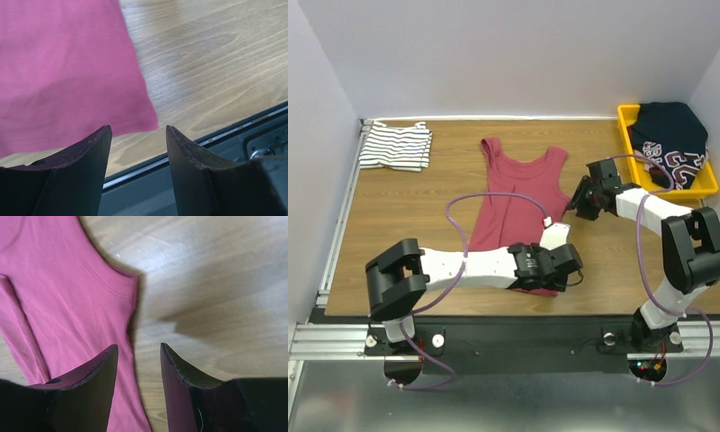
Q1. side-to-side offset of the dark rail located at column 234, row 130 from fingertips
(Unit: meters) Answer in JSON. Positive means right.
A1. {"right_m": 0.133}

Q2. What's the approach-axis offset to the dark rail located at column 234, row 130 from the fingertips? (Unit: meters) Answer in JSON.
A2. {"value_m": 0.053}

